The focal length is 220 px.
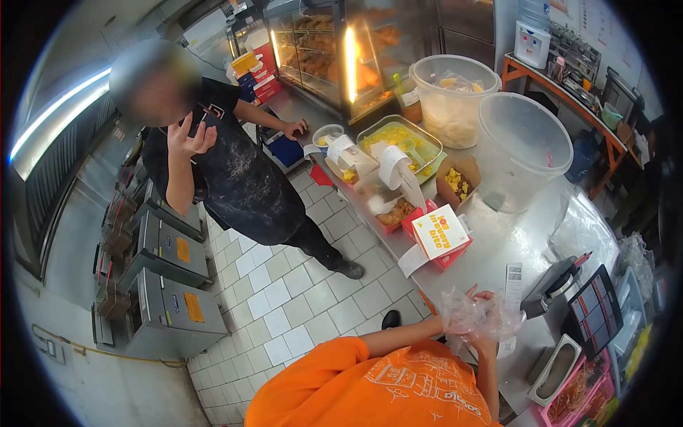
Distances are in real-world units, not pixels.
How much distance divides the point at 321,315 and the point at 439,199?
1088mm

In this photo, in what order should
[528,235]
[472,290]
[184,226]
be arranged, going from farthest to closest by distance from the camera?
1. [184,226]
2. [528,235]
3. [472,290]

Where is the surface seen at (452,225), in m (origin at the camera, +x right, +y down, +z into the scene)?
(0.257, 0.029, 0.473)

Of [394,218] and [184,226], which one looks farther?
[184,226]

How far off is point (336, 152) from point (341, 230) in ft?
3.227

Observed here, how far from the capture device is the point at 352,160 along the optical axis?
2.044 ft

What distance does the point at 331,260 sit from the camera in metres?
1.347

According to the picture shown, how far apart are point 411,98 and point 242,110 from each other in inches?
28.36

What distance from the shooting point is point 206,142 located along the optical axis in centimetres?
34.4

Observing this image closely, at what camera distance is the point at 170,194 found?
1.404 feet

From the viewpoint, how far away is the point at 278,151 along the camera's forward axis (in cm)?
175.3

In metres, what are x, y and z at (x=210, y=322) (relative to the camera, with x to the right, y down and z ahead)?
(-0.907, 0.742, 1.149)

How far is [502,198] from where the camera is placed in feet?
1.645

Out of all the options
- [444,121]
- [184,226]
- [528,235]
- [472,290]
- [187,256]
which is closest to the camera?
[472,290]

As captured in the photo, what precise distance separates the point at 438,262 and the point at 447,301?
0.181m

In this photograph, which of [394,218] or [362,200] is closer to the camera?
[394,218]

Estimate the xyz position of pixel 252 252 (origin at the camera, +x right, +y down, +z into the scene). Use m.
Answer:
(-0.771, 0.326, 1.726)

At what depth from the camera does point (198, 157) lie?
64.3 centimetres

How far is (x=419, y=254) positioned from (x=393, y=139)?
448mm

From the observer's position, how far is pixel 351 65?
65.3 centimetres

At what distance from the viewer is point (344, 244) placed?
1.553 m

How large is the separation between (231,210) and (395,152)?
706mm

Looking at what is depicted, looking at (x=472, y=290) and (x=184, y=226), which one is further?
(x=184, y=226)
